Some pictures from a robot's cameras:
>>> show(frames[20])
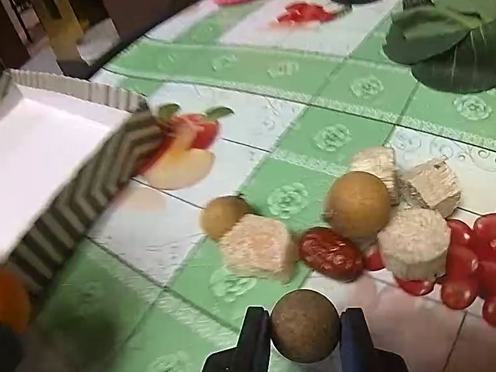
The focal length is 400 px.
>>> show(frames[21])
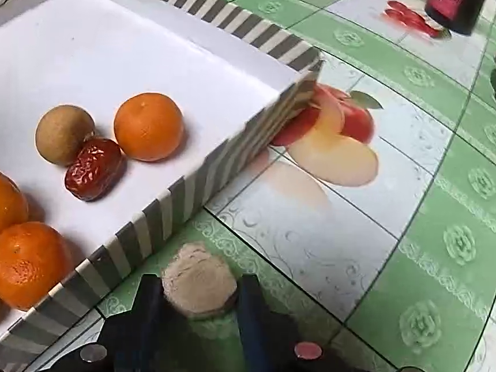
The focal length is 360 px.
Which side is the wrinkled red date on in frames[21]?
left
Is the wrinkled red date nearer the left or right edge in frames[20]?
right
